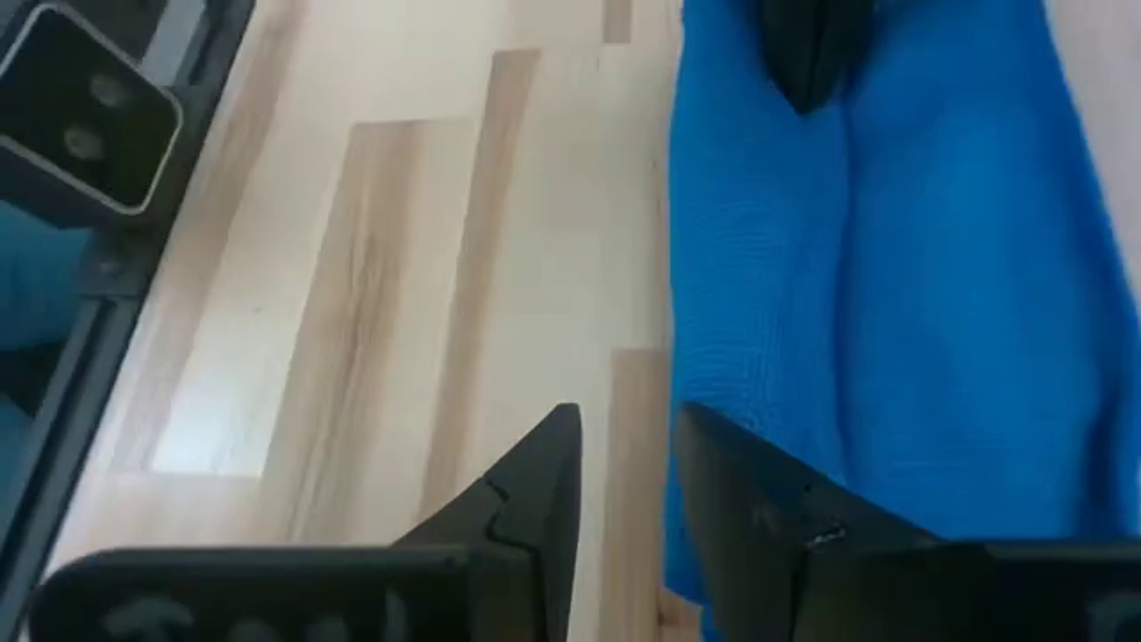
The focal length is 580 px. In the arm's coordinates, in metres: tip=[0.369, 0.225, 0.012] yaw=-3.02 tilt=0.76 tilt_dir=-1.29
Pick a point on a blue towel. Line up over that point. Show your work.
Blue towel: at (904, 320)
Where the gripper would land: (629, 440)
Gap right in the picture ≈ 0.061 m
Gap up in the picture ≈ 0.024 m
Picture right, in the arm's axes = (cos(yaw), sin(yaw)) = (cos(-3.02), sin(-3.02)) = (-0.993, -0.121)
Picture up, in the arm's axes = (-sin(yaw), cos(yaw)) = (0.121, -0.993)
Move = gap right × picture right + gap up × picture up = 0.061 × (-0.993, -0.121) + 0.024 × (0.121, -0.993) = (-0.058, -0.031) m
Target = tip + move = (0.369, 0.225) + (-0.058, -0.031) = (0.311, 0.194) m
Distance to move = √((-0.058)² + (-0.031)²) = 0.066 m
Lined up before the move (within 0.02 m)? 0.066 ≥ 0.02, so no
